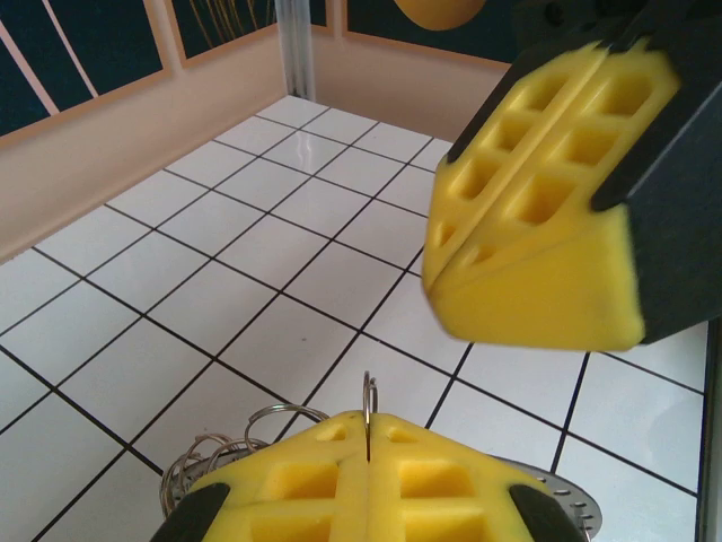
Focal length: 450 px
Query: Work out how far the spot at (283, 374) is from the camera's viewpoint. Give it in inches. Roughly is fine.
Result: About 16 inches
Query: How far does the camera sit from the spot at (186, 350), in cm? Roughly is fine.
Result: About 43 centimeters
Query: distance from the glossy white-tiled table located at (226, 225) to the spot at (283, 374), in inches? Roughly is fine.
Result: About 9 inches
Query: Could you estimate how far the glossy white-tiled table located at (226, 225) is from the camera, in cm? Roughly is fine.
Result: About 56 centimeters
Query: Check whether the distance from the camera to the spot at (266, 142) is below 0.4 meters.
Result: Nope
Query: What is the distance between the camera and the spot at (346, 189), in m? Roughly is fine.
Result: About 0.62 meters
